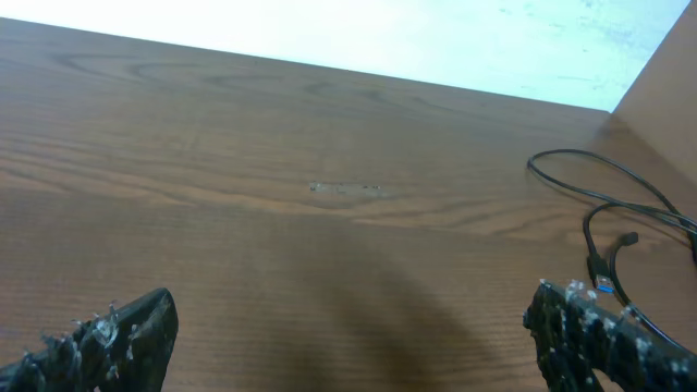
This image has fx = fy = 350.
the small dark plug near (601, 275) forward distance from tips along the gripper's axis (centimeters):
19.8
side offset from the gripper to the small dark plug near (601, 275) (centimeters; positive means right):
24.0
